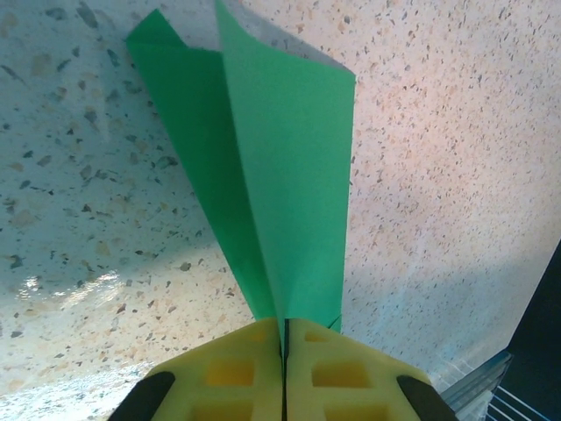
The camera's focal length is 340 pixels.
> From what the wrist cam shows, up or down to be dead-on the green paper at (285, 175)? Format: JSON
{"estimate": "up"}
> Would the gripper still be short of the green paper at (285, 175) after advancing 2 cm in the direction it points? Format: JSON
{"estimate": true}
